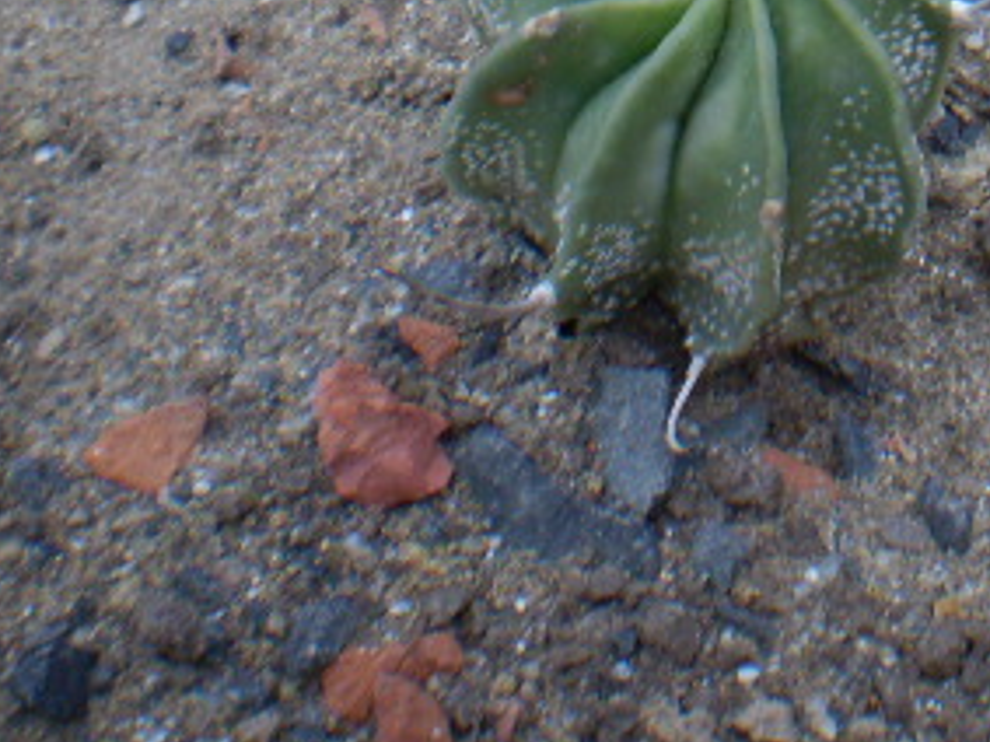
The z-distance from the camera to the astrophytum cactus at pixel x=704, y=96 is 15 centimeters.
